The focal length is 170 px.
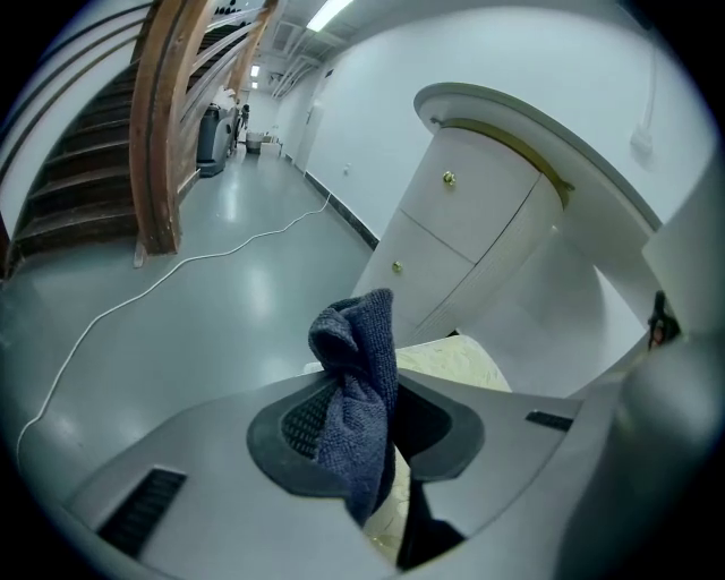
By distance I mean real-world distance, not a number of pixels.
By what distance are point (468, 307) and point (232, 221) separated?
4.025ft

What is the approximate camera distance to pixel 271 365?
17.45 inches

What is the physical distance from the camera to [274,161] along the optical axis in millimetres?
2515

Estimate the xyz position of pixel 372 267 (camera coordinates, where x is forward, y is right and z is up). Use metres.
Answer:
(0.512, 0.029, 0.060)

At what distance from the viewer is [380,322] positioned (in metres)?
0.083

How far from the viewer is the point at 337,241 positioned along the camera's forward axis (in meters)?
1.132

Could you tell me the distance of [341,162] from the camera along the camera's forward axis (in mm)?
1501

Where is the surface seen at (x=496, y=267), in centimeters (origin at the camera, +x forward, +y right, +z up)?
(31.5, 29.2, 4.3)

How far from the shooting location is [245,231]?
82.3cm

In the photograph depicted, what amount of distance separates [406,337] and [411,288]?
167mm

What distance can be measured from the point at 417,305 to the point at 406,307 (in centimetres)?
3.3

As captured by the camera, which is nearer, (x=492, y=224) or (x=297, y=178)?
(x=492, y=224)

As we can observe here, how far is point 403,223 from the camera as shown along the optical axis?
0.389 meters

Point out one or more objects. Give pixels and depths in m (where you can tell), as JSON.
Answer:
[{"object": "seat", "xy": [455, 366], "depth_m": 0.160}, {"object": "wooden staircase", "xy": [171, 114]}, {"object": "cloth", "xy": [357, 375], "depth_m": 0.085}]

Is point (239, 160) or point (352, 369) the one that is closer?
point (352, 369)

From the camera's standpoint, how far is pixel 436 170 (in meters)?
0.292

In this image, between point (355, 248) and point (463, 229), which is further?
point (355, 248)

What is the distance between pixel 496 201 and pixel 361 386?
363 millimetres
